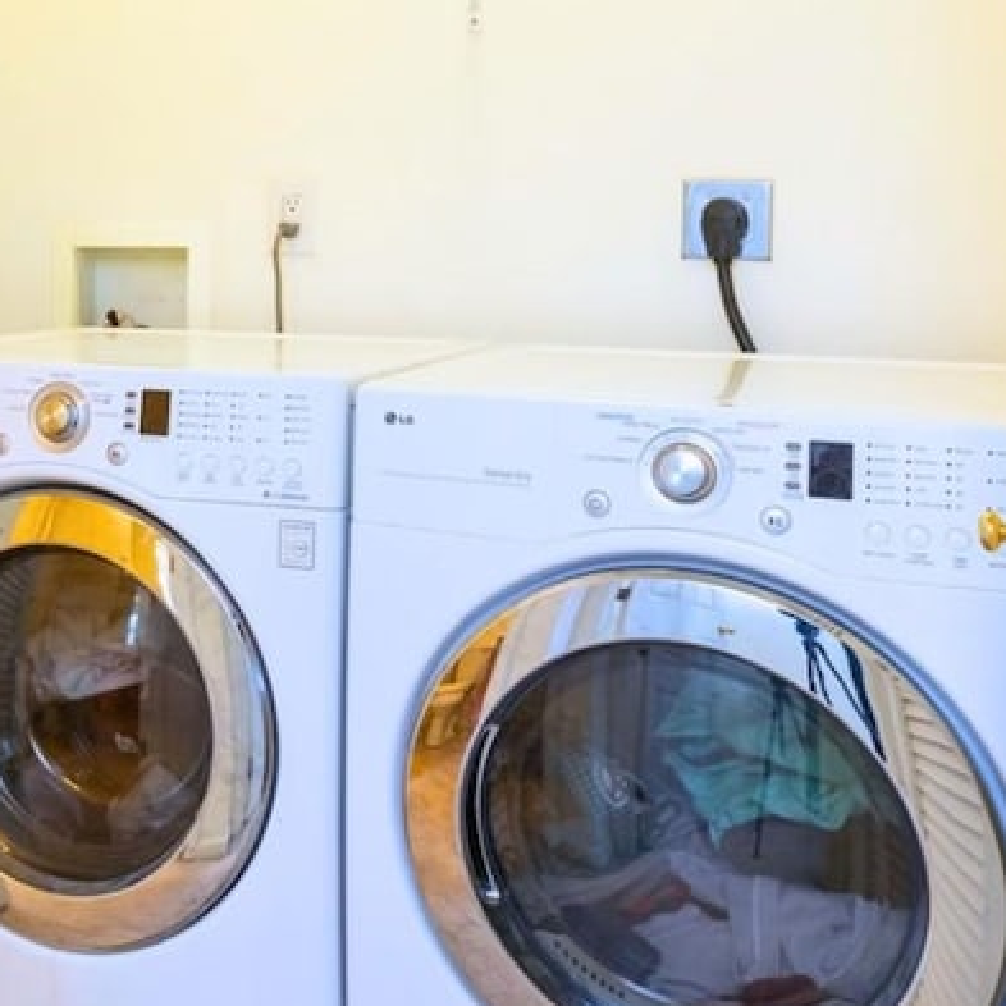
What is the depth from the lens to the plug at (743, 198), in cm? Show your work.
Edges: (681, 219), (773, 219)
True span across the line of sight ~ 12.6 cm
Apparent span = 773 - 681 = 92 px
Focal length ~ 1260 px
Distance = focal length * true span / apparent span = 1260 * 12.6 / 92 = 172.6 cm
